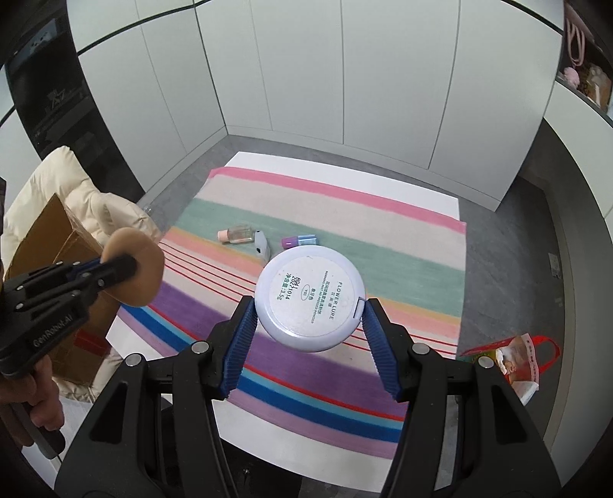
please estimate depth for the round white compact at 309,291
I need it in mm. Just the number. 112
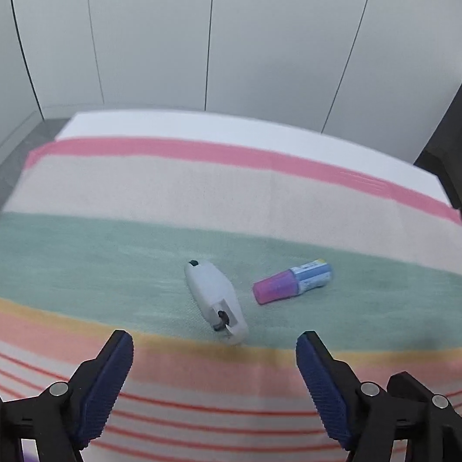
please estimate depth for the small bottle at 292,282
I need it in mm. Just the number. 170
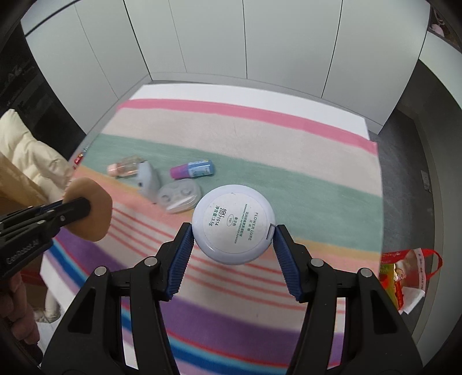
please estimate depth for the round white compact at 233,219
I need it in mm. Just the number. 112
